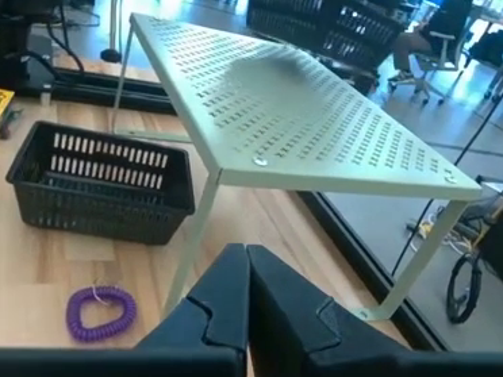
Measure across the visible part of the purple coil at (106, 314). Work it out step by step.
Actual size ≈ 5.0 cm
Opposite edges: (66, 314), (135, 314)
Size in the image = 135 − 66 = 69 px
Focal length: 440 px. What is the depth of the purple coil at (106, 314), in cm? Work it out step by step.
Depth = focal length × actual size ÷ size in the image = 440 × 5.0 ÷ 69 = 31.9 cm
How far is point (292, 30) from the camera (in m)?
0.44
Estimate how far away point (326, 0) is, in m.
0.42
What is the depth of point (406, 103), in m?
4.47
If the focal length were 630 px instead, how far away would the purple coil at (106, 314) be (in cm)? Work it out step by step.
Depth = focal length × actual size ÷ size in the image = 630 × 5.0 ÷ 69 = 45.7 cm
